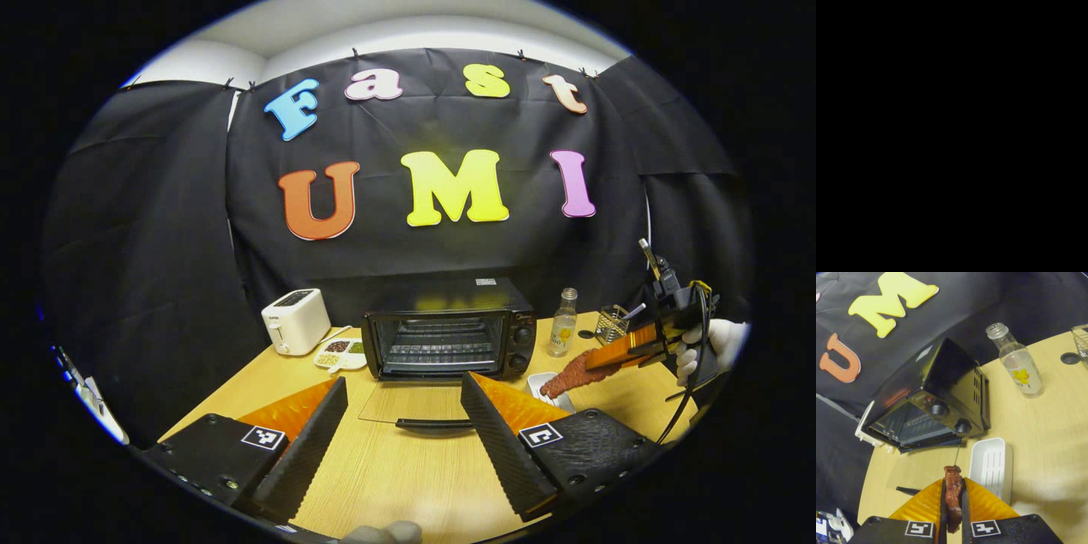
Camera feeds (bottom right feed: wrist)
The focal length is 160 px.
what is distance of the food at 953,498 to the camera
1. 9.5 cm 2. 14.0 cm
1
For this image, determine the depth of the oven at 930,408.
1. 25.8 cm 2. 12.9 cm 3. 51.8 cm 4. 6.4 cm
1
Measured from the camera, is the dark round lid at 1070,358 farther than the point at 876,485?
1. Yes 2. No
2
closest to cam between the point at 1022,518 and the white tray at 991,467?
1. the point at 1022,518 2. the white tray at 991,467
1
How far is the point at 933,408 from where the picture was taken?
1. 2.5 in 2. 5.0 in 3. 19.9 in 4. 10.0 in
4
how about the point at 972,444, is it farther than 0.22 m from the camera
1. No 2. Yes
2
